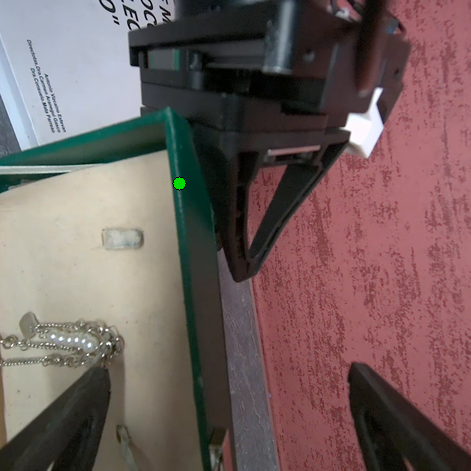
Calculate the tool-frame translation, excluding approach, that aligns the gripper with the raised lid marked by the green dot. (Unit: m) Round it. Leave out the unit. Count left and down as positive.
[0.01, -0.06]
